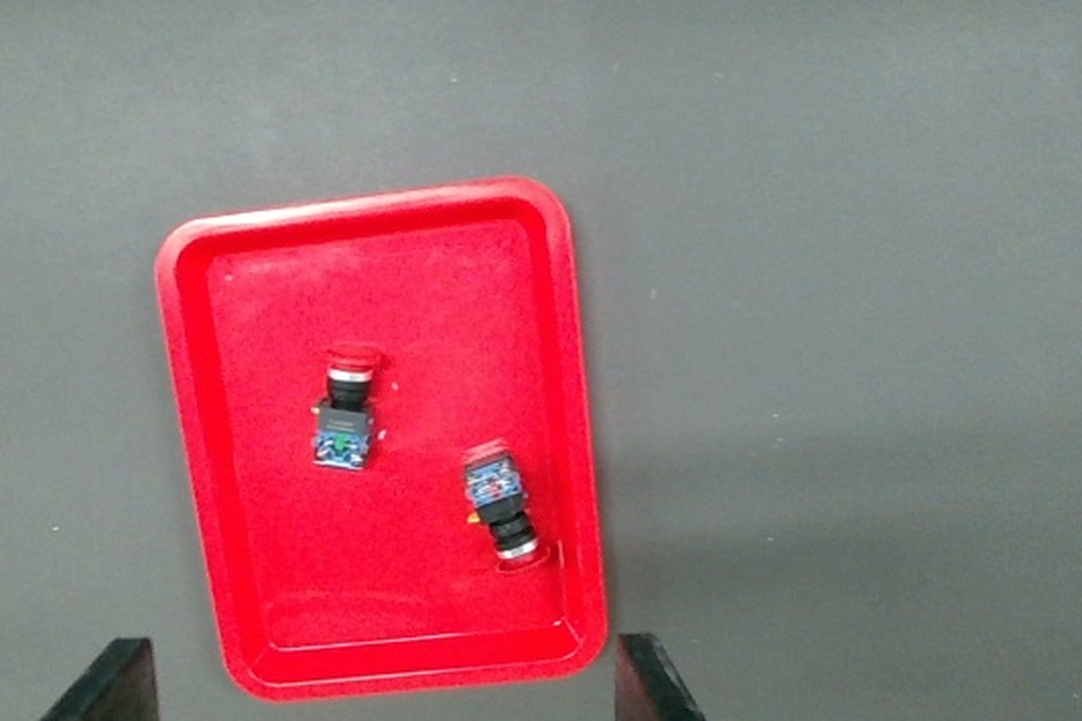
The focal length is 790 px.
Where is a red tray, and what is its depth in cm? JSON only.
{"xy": [358, 583], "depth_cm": 55.9}
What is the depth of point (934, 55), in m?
0.484
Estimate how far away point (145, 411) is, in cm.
54.6
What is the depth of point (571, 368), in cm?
50.6
